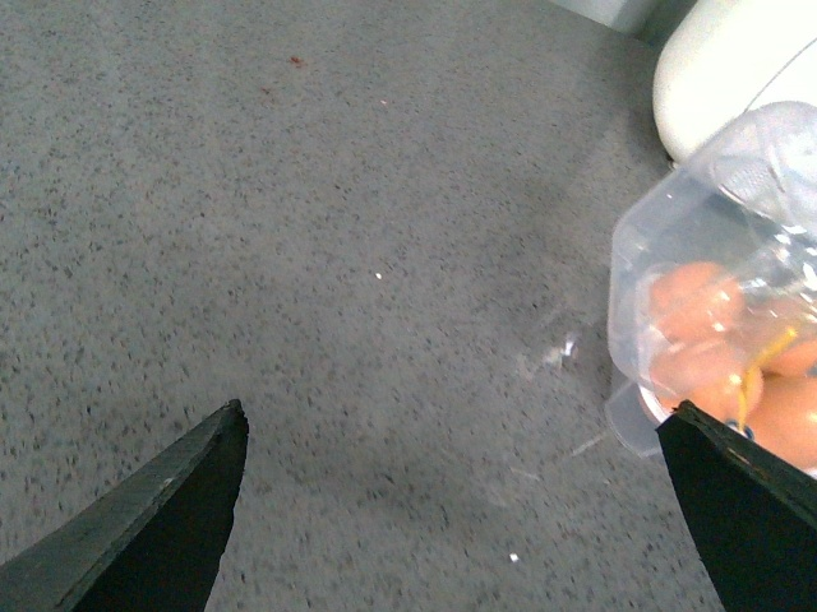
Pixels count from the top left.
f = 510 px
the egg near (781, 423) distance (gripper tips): 20.0 cm
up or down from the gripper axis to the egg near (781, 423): down
